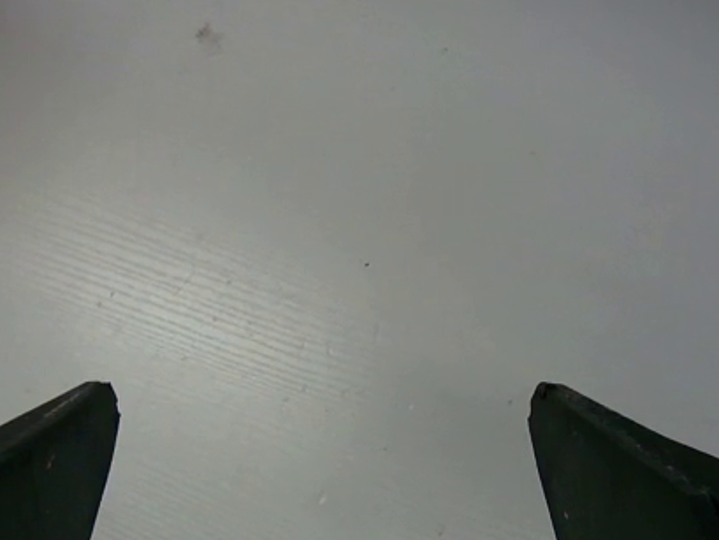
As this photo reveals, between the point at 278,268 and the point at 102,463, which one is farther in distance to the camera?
the point at 278,268

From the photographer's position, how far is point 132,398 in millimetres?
315

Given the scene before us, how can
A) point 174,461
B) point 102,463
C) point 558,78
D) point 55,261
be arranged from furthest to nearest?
point 558,78
point 55,261
point 174,461
point 102,463

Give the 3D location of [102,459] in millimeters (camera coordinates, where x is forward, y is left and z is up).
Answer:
(138, 53, -39)

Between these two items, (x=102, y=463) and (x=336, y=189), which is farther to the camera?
(x=336, y=189)

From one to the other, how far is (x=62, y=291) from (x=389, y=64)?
0.726ft

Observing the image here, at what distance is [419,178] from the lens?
37.5 cm

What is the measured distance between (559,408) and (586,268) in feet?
0.787

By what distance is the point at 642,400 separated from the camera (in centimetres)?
32.8

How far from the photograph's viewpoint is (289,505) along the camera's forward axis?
29.8 cm

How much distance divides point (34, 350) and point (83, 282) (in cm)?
4.1

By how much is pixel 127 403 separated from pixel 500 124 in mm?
247

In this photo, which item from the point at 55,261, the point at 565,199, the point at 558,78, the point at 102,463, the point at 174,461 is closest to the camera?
the point at 102,463

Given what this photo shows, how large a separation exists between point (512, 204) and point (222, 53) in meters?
0.189

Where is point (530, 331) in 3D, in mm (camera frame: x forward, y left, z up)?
(340, -82, -30)

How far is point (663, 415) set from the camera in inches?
12.81

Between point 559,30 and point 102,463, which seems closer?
point 102,463

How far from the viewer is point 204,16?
418 millimetres

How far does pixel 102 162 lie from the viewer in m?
0.370

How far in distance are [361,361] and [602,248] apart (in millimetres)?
138

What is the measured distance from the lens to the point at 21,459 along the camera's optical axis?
10.1 centimetres

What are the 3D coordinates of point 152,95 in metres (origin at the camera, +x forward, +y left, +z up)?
(0.391, 0.118, 0.099)

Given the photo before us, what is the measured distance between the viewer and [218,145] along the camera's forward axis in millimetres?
379
